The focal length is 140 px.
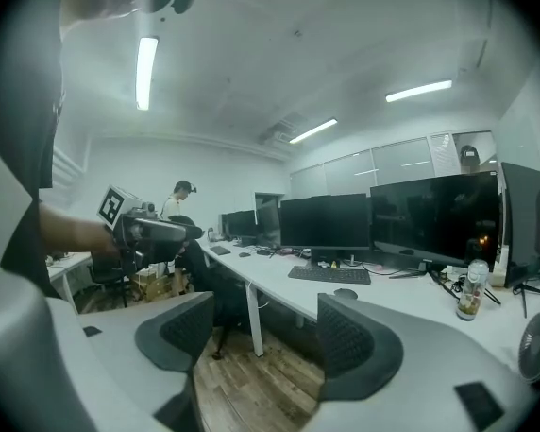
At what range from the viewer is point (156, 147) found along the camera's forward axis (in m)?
2.303

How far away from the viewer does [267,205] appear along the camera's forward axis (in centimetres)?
118.9

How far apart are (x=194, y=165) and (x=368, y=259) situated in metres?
3.347

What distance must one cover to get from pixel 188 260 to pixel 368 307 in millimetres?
1051

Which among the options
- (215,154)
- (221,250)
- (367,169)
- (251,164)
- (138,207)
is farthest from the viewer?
(251,164)

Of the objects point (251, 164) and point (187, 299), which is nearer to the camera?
point (187, 299)

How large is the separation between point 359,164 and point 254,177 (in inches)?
102.15

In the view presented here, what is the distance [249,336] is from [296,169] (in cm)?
413.7

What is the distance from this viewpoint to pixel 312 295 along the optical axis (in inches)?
21.20

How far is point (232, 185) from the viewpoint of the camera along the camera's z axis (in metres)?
3.369

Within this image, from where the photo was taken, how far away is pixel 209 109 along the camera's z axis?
8.159ft

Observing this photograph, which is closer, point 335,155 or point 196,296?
point 196,296

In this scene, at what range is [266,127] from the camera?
354.7cm

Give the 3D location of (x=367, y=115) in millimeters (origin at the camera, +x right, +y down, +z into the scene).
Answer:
(2167, -2237, 2476)

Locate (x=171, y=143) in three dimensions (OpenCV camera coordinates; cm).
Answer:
(-208.5, -158.7, 250.3)

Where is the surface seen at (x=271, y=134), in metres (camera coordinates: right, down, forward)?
(0.051, -2.268, 3.705)

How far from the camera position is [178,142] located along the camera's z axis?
8.570 ft

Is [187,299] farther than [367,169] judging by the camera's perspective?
No

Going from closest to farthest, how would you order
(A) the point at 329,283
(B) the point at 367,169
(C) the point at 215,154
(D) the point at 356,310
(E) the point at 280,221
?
(D) the point at 356,310 < (A) the point at 329,283 < (E) the point at 280,221 < (B) the point at 367,169 < (C) the point at 215,154

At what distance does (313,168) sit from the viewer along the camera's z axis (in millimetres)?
3730

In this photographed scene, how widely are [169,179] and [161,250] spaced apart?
2.980 metres

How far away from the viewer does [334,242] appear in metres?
0.795

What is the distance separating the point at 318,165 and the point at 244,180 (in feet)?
6.503
